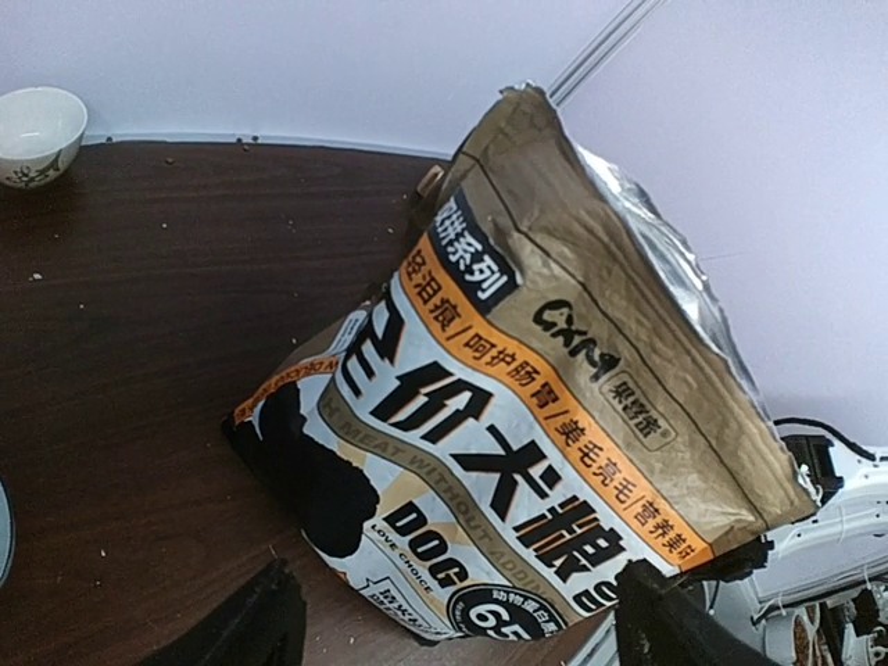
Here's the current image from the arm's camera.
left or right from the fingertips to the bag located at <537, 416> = right
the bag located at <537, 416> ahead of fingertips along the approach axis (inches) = 3.7
